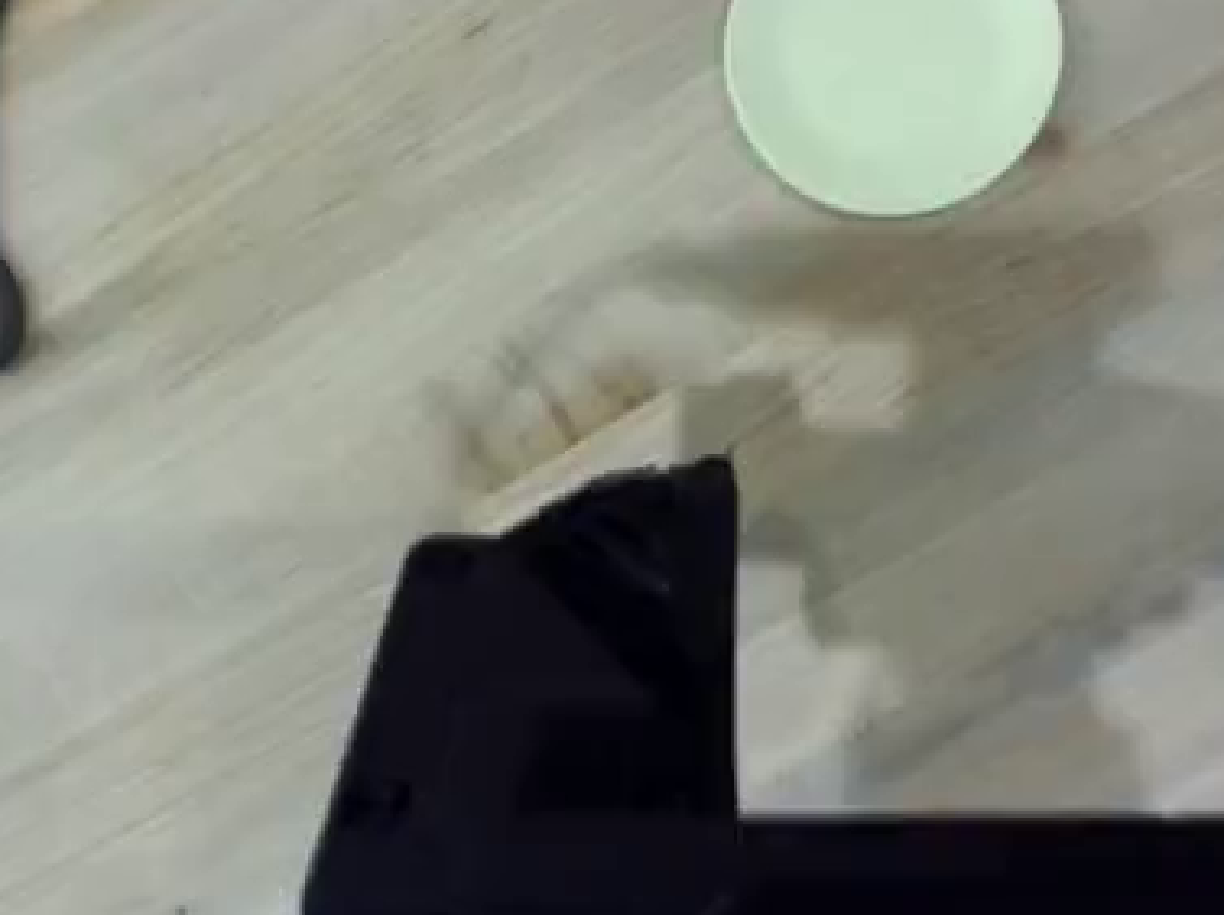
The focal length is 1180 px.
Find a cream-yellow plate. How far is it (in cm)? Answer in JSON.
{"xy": [894, 27], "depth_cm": 40.7}
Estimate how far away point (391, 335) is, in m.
0.426
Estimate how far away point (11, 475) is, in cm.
43.6
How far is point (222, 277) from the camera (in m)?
0.430
